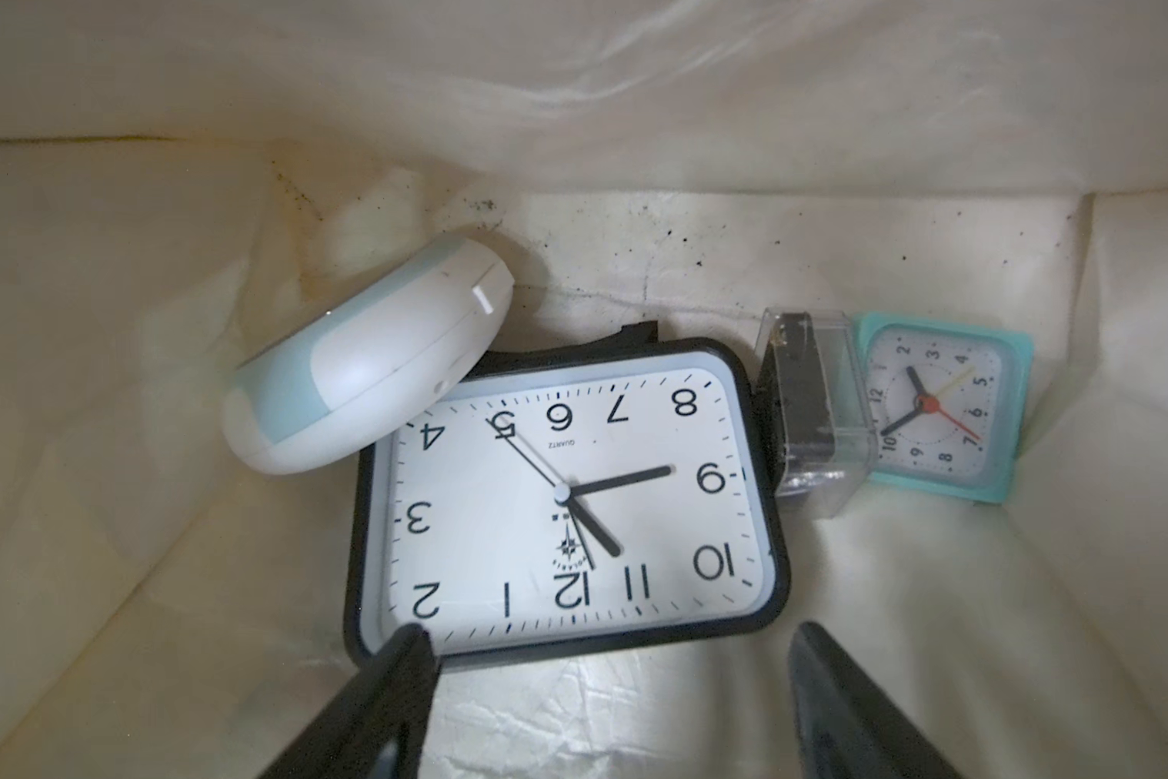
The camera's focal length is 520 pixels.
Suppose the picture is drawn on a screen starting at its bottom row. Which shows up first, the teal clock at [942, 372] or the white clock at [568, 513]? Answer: The white clock.
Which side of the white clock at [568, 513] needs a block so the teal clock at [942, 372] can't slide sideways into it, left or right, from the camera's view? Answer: Right.
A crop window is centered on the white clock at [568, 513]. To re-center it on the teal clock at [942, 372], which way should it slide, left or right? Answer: Right.
